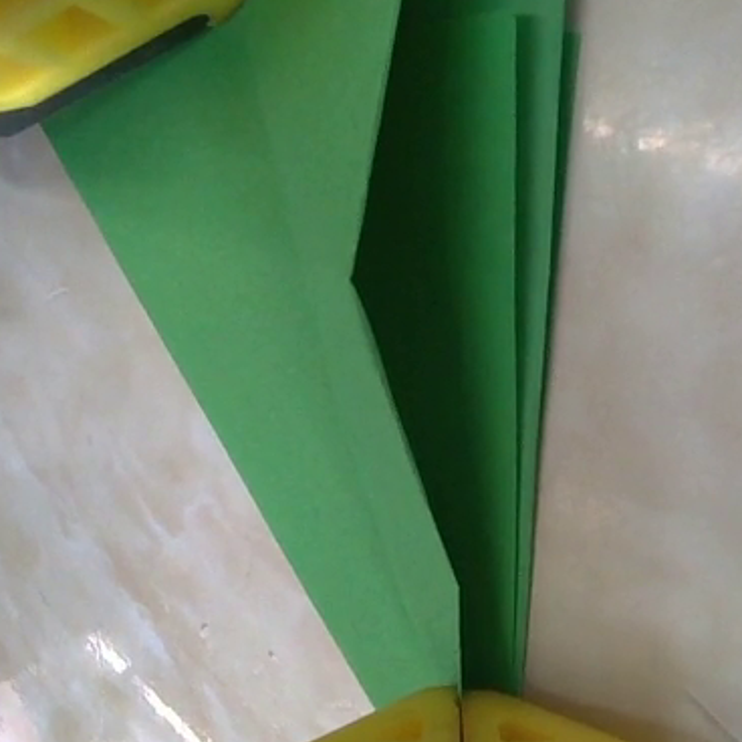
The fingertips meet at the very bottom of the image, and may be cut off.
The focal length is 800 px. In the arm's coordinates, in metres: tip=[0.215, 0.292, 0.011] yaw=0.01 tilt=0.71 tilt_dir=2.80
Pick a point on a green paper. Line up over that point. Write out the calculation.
Green paper: at (218, 164)
Going straight down, the gripper lands at: (474, 722)
Error right in the image ≈ -0.036 m
Error up in the image ≈ 0.066 m
Image right, in the arm's axes = (cos(yaw), sin(yaw)) = (cos(0.01), sin(0.01)) = (1.000, 0.010)
Image up, in the arm's axes = (-sin(yaw), cos(yaw)) = (-0.010, 1.000)
Move = error right · image right + error up · image up = -0.036 · (1.000, 0.010) + 0.066 · (-0.010, 1.000) = (-0.037, 0.066) m
New position = tip + move = (0.215, 0.292) + (-0.037, 0.066) = (0.178, 0.358) m
Length of the move = √((-0.037)² + 0.066²) = 0.076 m
Lined up already (within 0.02 m)? 0.076 ≥ 0.02, so no
